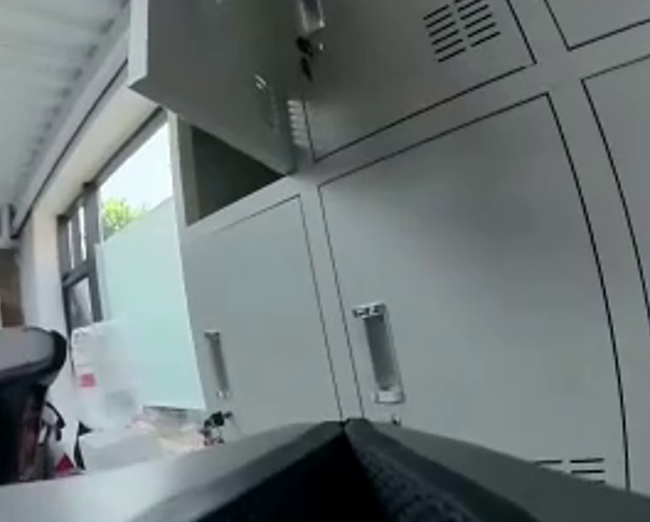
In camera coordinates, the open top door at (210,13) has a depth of 12 in.
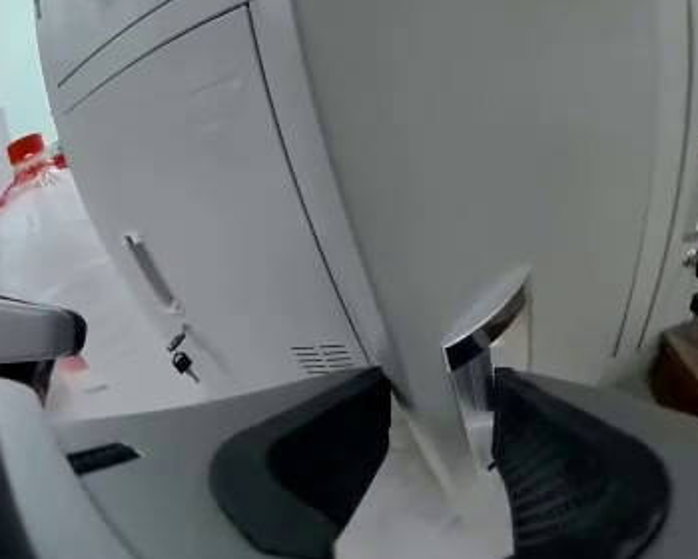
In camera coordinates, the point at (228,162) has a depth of 10 in.
